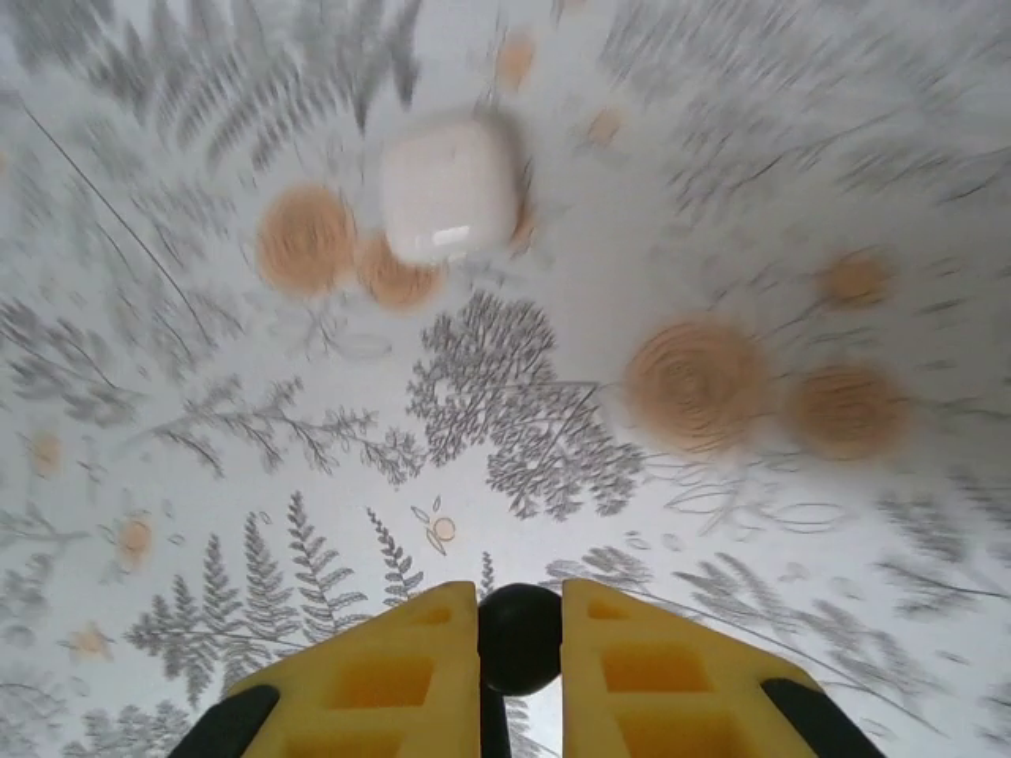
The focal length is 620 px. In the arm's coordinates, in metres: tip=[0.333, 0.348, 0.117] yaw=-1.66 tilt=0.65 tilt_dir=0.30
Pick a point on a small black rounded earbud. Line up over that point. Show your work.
Small black rounded earbud: at (520, 640)
Where the gripper would land: (517, 613)
Gap right in the image ≈ 0.003 m
Gap up in the image ≈ -0.002 m
Image right, in the arm's axes = (cos(yaw), sin(yaw)) = (cos(-1.66), sin(-1.66)) = (-0.089, -0.996)
Image up, in the arm's axes = (-sin(yaw), cos(yaw)) = (0.996, -0.089)
Move = gap right × image right + gap up × image up = 0.003 × (-0.089, -0.996) + (-0.002) × (0.996, -0.089) = (-0.002, -0.003) m
Target = tip + move = (0.333, 0.348) + (-0.002, -0.003) = (0.331, 0.345) m
Distance to move = √((-0.002)² + (-0.003)²) = 0.004 m
Lined up to begin with (within 0.02 m)? 0.004 < 0.02, so yes
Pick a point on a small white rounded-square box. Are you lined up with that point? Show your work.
Small white rounded-square box: at (451, 190)
Where the gripper would land: (517, 613)
Gap right in the image ≈ -0.041 m
Gap up in the image ≈ 0.109 m
Image right, in the arm's axes = (cos(yaw), sin(yaw)) = (cos(-1.66), sin(-1.66)) = (-0.089, -0.996)
Image up, in the arm's axes = (-sin(yaw), cos(yaw)) = (0.996, -0.089)
Move = gap right × image right + gap up × image up = -0.041 × (-0.089, -0.996) + 0.109 × (0.996, -0.089) = (0.112, 0.031) m
Target = tip + move = (0.333, 0.348) + (0.112, 0.031) = (0.445, 0.379) m
Distance to move = √(0.112² + 0.031²) = 0.116 m
Lined up (within 0.02 m)? 0.116 ≥ 0.02, so no
